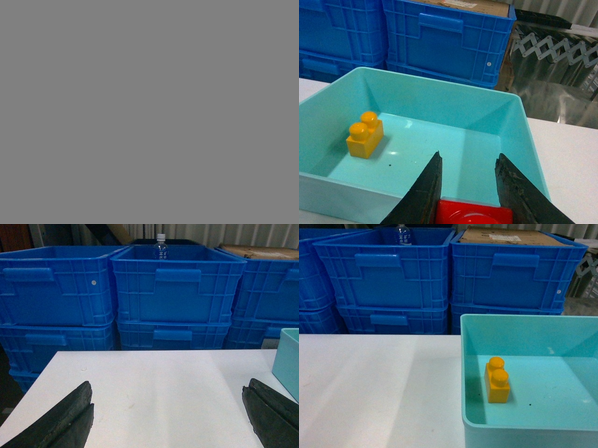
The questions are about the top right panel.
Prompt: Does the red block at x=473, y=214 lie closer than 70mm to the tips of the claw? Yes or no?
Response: yes

